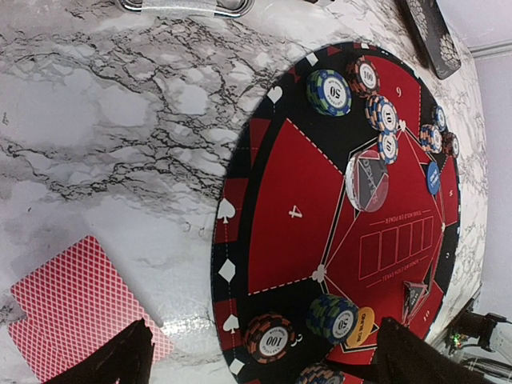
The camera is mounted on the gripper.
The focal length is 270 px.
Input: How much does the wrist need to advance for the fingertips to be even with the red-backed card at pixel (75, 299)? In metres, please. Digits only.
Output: 0.021
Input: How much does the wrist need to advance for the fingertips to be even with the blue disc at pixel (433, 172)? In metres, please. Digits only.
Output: 0.259
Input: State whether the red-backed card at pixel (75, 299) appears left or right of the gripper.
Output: left
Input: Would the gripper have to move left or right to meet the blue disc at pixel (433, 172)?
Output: right
